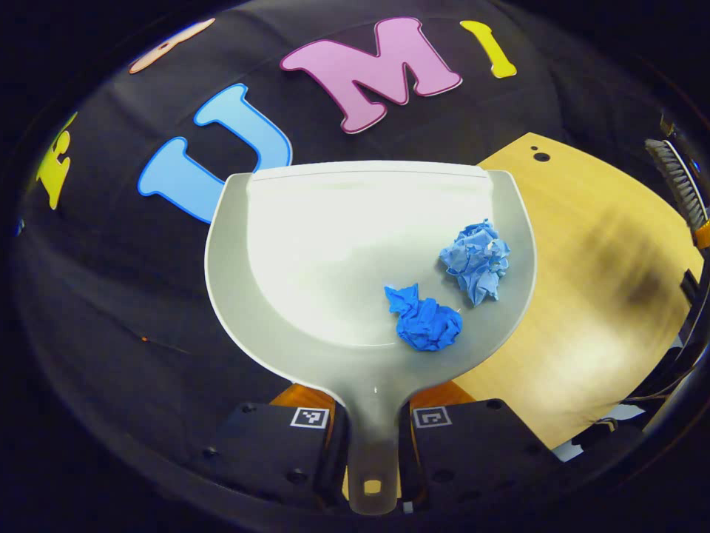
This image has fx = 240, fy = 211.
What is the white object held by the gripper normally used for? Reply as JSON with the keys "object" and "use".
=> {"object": "dustpan", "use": "collecting dust and small rubbish swept up from a floor or surface"}
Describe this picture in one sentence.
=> A gripper holds a white dustpan with two crumpled blue pieces in it, above a dark cloth with colourful letters and a light wooden board.
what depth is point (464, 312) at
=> 5 inches
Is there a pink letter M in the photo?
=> Yes, near the top.
